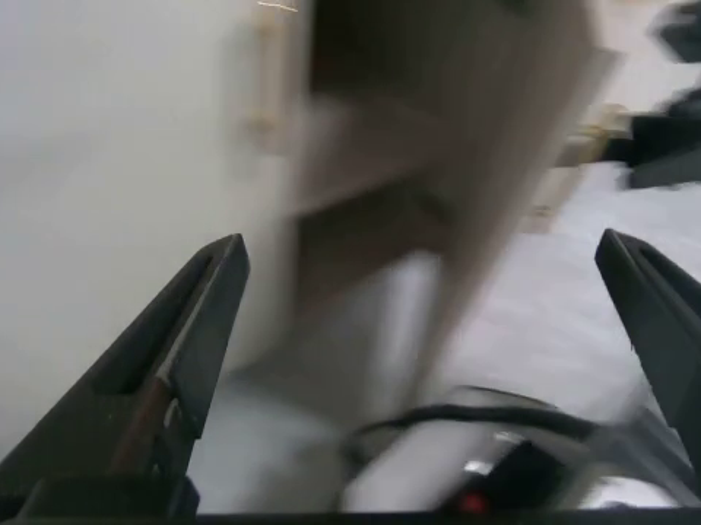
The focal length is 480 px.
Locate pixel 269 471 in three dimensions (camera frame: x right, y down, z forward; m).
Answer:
(-0.130, 0.337, 0.772)

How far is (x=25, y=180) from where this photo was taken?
33.9cm

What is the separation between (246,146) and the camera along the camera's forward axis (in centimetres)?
44.5

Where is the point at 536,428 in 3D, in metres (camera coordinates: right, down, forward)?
(0.256, 0.228, 0.631)

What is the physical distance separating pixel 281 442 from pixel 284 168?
1.653 ft

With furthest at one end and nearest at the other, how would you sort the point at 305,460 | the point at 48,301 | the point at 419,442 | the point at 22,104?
1. the point at 305,460
2. the point at 419,442
3. the point at 48,301
4. the point at 22,104

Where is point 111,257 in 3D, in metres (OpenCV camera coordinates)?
(-0.208, -0.004, 0.432)

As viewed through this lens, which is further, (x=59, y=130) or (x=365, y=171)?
(x=365, y=171)

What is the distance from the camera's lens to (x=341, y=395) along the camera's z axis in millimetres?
866

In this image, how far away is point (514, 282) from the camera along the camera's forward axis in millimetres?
1071

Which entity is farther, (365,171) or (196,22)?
(365,171)

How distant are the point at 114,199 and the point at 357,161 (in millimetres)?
320

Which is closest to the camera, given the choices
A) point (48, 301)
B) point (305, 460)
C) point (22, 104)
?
point (22, 104)

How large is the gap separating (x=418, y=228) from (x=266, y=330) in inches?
12.46

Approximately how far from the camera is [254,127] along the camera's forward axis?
43.6 centimetres

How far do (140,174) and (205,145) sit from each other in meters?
0.056

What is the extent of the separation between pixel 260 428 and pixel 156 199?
511 millimetres

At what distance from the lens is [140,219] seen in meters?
0.426

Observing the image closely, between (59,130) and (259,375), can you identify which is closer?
(59,130)

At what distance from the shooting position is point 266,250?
0.571 metres

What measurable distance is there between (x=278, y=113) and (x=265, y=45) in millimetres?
67

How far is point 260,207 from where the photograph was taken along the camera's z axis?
0.514 m

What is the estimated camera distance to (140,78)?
34.0 cm
